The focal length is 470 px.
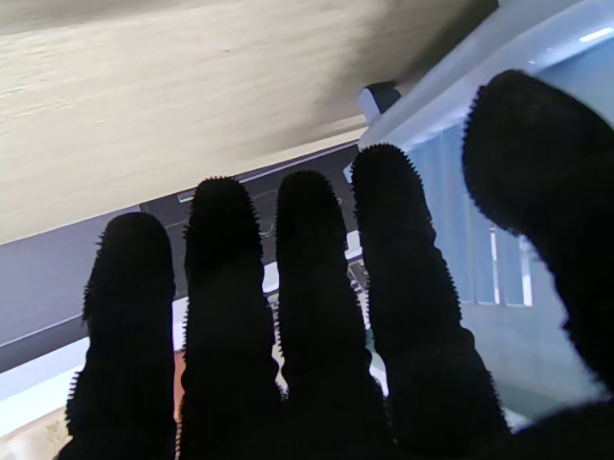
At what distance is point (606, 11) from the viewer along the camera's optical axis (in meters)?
0.152

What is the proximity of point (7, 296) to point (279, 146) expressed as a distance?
0.336 m

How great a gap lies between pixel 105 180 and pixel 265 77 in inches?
6.14

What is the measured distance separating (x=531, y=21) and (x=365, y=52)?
0.123 meters

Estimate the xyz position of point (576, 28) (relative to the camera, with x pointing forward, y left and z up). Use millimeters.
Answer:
(156, -91, 68)

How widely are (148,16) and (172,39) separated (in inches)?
0.80

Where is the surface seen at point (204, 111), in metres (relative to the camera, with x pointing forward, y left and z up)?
(0.292, 0.064, 0.074)

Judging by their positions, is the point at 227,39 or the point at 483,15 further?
the point at 483,15

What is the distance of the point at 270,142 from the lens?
423mm

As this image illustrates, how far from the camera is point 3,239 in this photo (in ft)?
1.381

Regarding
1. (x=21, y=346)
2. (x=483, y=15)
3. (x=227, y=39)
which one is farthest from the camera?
(x=21, y=346)

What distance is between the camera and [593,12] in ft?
0.504

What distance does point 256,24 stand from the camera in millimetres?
212

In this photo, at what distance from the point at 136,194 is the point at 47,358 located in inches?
9.05

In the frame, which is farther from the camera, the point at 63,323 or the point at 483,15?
the point at 63,323

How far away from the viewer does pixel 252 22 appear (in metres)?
0.208

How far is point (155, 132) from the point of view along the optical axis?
0.294 meters

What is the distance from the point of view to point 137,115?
0.856 feet

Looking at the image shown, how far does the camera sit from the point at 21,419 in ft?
1.590

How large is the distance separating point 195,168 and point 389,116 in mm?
179

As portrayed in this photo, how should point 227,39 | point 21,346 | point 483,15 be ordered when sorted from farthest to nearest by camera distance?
1. point 21,346
2. point 483,15
3. point 227,39

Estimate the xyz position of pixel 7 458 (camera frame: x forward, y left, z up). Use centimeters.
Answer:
(46.2, 29.5, -22.5)

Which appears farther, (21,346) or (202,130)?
(21,346)
